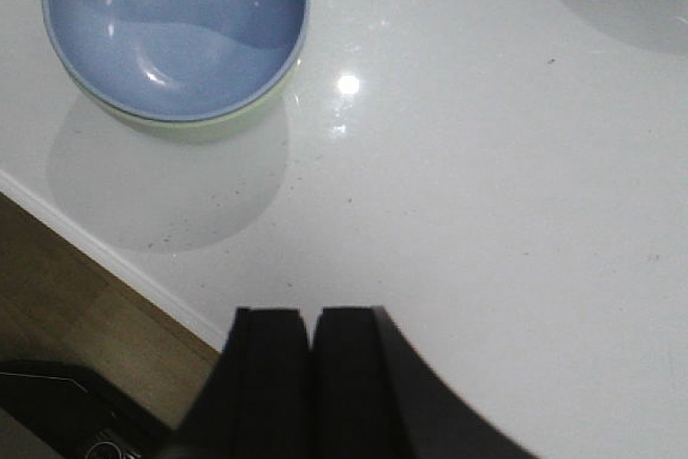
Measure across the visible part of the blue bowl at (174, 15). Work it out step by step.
Physical size ≈ 13.1 cm
Edges: (45, 21), (305, 21)
Size in the image = 305 − 45 = 260 px
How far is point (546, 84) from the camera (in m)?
0.385
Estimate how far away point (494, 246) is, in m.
0.341
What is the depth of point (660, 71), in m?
0.393
